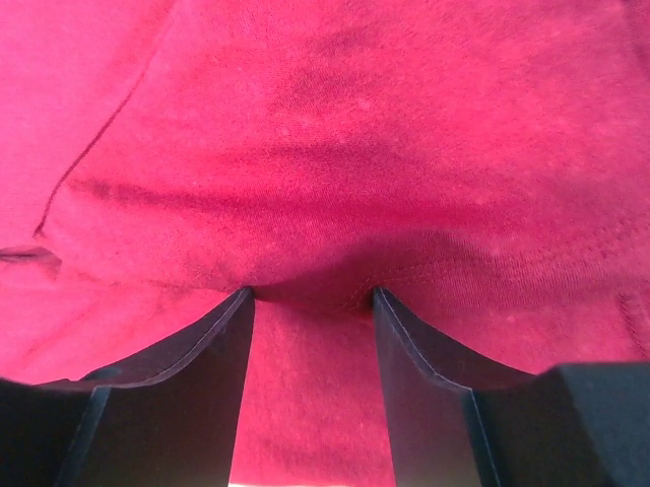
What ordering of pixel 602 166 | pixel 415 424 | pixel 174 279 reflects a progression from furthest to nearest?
pixel 174 279 → pixel 602 166 → pixel 415 424

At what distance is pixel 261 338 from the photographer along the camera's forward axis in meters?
0.16

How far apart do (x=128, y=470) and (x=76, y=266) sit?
12.6 centimetres

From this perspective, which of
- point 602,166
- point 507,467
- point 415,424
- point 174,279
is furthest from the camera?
point 174,279

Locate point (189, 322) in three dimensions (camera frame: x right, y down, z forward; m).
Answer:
(-0.057, 0.031, 0.163)

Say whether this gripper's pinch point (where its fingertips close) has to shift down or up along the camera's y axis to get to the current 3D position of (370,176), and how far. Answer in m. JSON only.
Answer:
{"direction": "up", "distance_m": 0.043}

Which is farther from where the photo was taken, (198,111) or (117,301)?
(117,301)

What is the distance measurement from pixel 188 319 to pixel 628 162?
6.50 inches

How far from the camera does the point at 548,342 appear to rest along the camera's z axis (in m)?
0.14

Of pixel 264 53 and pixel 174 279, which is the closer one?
pixel 264 53

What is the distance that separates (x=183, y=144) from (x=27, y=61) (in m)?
0.07

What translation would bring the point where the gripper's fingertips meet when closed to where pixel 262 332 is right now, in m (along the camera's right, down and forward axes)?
(-0.020, 0.015, 0.009)

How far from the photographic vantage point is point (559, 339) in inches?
5.36

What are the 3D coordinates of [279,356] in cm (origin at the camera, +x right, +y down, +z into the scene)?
(-1.9, 4.4, 15.9)

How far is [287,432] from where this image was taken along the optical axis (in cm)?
16.1

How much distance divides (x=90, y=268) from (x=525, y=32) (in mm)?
176

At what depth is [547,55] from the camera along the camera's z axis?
119mm

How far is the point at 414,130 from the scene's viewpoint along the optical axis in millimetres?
129

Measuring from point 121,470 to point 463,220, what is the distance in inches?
4.46

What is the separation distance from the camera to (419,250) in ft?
0.45

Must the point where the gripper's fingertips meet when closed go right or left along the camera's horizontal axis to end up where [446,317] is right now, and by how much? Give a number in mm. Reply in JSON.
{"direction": "right", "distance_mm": 49}

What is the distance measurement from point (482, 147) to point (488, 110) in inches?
0.46

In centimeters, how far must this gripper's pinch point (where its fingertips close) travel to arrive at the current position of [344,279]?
1.6

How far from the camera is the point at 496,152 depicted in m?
0.13

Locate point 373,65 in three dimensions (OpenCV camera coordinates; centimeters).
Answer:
(1.4, -5.7, 12.6)

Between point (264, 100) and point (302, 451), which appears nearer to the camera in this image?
point (264, 100)

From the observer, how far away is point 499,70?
123mm
